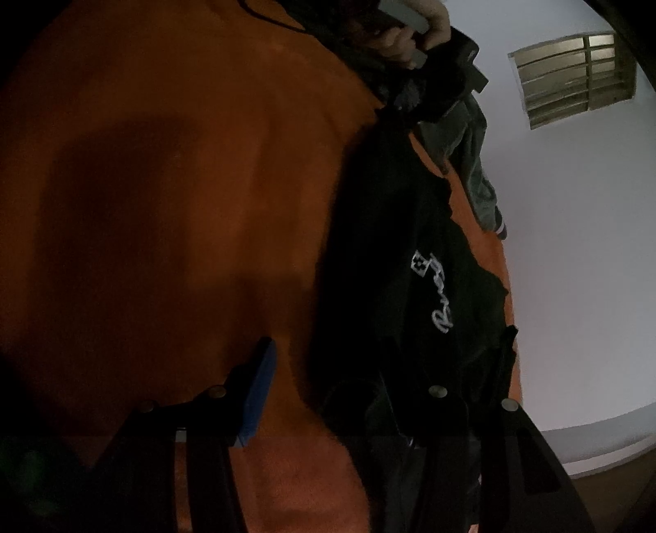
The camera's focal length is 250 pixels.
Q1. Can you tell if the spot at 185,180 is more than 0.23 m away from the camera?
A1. no

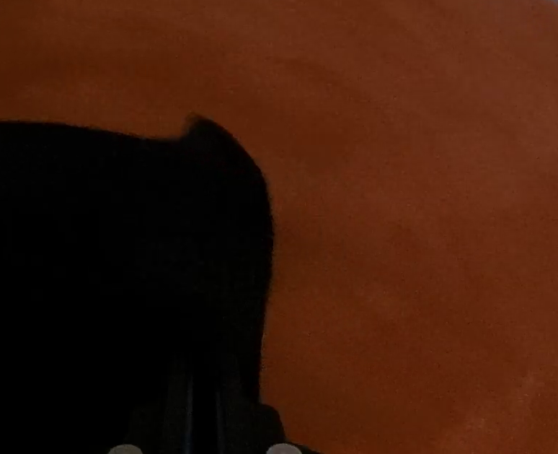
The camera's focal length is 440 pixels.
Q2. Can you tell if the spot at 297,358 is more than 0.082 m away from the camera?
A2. yes

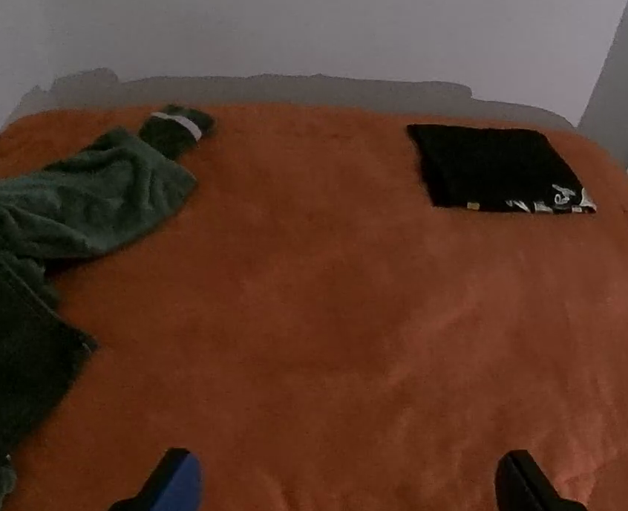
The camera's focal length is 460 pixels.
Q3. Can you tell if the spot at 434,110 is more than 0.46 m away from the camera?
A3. yes

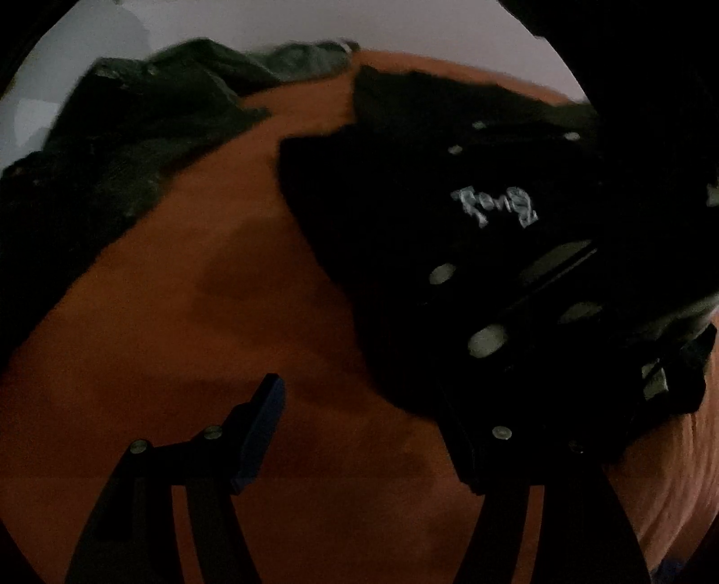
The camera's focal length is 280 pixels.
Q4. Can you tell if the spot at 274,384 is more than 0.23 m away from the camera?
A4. no

